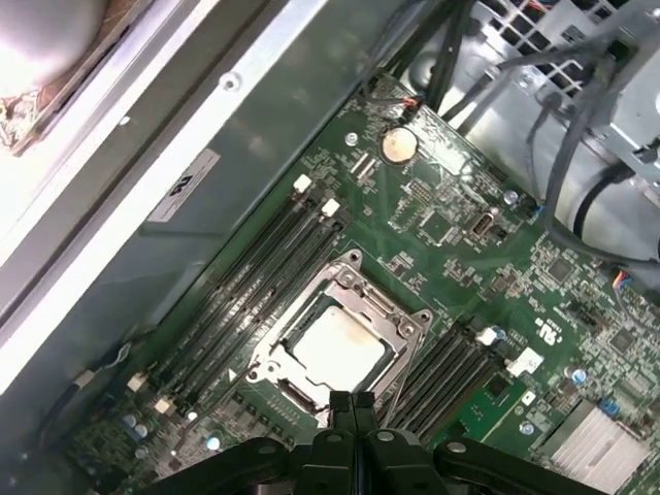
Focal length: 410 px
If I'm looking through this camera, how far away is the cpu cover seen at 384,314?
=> 239 millimetres
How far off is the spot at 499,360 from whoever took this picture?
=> 238 millimetres
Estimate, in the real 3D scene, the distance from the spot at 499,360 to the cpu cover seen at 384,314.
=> 73 millimetres
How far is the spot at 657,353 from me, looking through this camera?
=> 247 millimetres
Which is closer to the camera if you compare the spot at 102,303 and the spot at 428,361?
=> the spot at 102,303
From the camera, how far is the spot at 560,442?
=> 239 millimetres
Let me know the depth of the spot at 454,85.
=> 257 millimetres
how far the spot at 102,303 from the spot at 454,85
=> 231 millimetres
